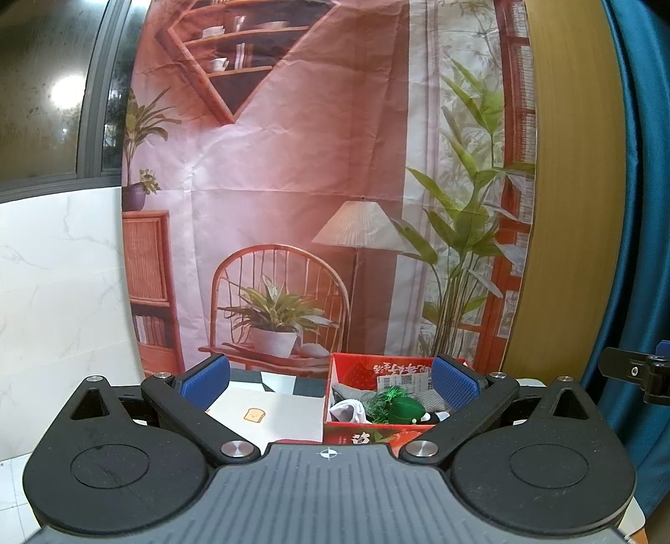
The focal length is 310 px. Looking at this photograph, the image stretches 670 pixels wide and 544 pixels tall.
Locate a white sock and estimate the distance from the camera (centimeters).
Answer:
(348, 412), 47.7 centimeters

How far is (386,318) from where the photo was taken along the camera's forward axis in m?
0.840

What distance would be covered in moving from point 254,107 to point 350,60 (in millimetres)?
277

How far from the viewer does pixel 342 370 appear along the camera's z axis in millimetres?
646

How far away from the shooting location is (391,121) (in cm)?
69.4

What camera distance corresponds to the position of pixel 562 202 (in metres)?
0.649

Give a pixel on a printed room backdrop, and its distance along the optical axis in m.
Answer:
(318, 188), 0.755 m

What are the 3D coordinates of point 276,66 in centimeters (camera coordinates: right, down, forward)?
(-14.0, -55.6, 66.4)

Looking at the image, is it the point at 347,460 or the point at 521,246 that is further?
the point at 521,246

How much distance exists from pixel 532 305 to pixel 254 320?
79.8cm

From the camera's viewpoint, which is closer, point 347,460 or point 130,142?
point 347,460

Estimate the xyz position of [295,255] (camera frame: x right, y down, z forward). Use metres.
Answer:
(-0.090, -0.066, 0.807)

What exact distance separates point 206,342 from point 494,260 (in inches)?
34.52

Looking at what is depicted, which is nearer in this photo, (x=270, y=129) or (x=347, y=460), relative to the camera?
(x=347, y=460)

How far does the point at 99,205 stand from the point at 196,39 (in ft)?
2.134

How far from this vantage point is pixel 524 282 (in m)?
0.769

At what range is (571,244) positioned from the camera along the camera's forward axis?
660 mm

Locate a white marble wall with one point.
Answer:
(59, 293)

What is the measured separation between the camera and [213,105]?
704 millimetres

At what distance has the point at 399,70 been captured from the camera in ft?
2.131
